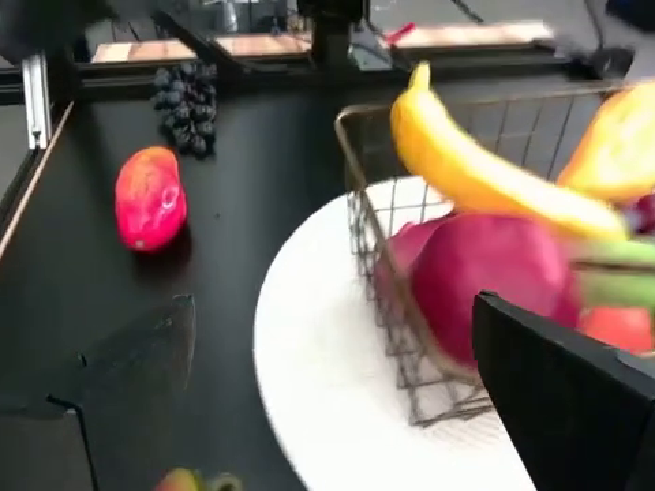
<question>Is the point at (123, 45) or the point at (526, 261) the nearer one? Tell me briefly.</question>
<answer>The point at (526, 261).</answer>
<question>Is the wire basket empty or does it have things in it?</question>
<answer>It has things in it</answer>
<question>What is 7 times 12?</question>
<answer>84</answer>
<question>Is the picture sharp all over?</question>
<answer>No, much of it is blurry, especially the produce on the right.</answer>
<question>Depth reading at the point at (279, 383)? Answer in a sentence.</question>
<answer>It's roughly 300mm from the lens.</answer>
<question>Is the camera more than 100mm away from the basket seen at (508, 273)?</question>
<answer>Yep</answer>
<question>In this image, which is closer: the point at (265, 363) or the point at (643, 51)? Tell me briefly.</question>
<answer>The point at (265, 363), it seems.</answer>
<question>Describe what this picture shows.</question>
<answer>A wire basket of colourful fruit sits on a white round surface on a black table, with a red and orange fruit and a bunch of dark grapes lying off to the left and parts of a dark gripper in the foreground.</answer>
